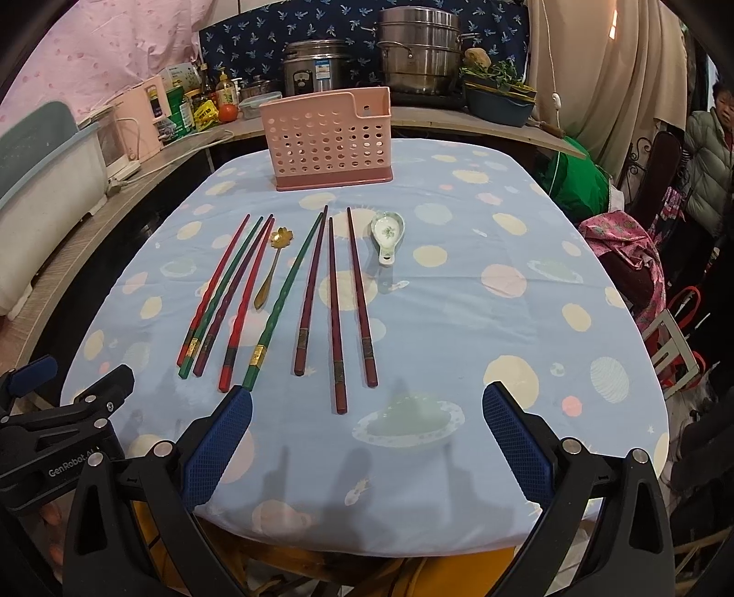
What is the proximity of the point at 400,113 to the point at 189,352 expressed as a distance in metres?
0.774

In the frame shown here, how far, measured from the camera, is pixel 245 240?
0.322 m

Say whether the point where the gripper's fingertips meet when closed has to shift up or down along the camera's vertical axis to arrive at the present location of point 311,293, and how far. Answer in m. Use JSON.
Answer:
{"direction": "up", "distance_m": 0.051}

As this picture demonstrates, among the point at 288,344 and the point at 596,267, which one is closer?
the point at 288,344

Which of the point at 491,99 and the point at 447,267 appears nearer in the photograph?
the point at 447,267

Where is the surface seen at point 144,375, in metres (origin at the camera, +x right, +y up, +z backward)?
(-0.215, -0.064, -0.204)

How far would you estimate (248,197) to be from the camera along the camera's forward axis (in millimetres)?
408

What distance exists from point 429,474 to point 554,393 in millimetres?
117

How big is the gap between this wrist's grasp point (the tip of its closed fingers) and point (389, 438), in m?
0.067

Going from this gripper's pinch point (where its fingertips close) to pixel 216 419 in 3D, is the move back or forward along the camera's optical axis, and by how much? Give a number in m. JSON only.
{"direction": "back", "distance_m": 0.050}

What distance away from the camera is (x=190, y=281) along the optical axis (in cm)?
28.4

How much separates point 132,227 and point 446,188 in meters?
0.696

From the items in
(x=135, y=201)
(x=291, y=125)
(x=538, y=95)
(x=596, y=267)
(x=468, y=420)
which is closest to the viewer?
(x=468, y=420)

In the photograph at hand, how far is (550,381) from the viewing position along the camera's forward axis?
18.8cm

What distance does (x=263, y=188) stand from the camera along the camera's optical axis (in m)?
0.424

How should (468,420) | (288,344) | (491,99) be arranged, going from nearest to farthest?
(468,420)
(288,344)
(491,99)

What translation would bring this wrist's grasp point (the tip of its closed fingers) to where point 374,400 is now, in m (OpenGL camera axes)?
(0.003, -0.027, -0.063)

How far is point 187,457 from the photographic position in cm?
6.1

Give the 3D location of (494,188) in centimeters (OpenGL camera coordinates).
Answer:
(19.7, 18.8, -38.9)

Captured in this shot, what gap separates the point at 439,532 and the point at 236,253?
338mm

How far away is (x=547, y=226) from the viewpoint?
1.067ft

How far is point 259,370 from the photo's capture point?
0.209m

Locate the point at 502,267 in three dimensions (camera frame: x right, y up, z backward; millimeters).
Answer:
(139, 43, -271)

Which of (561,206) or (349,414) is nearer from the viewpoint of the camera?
(349,414)

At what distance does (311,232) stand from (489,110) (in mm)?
716

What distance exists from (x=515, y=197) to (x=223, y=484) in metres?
0.493

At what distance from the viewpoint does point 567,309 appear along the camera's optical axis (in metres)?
0.232
